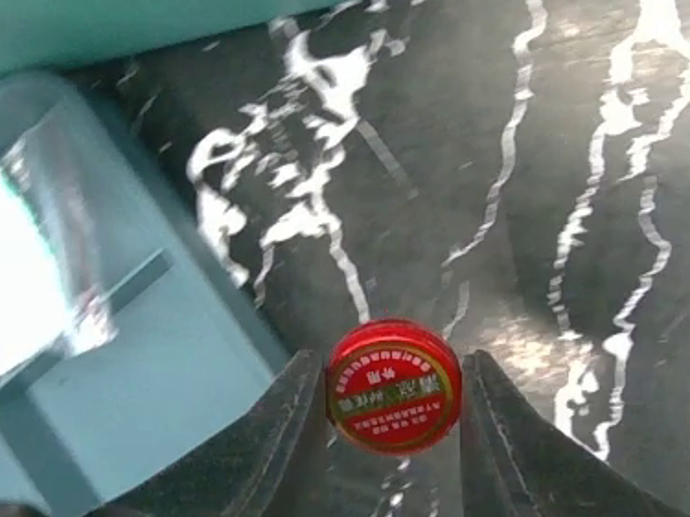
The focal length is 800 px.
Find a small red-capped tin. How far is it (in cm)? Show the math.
Pixel: (394, 372)
Endpoints: (393, 319), (393, 453)
Size in the image = 453 - 319 = 134 px
Real size ≈ 2.5 cm
Distance from the camera = focal length × real size / size in the image = 800 × 2.5 / 134 = 14.9 cm
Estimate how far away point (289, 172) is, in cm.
26.9
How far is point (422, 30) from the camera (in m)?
0.250
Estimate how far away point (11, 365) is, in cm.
29.7
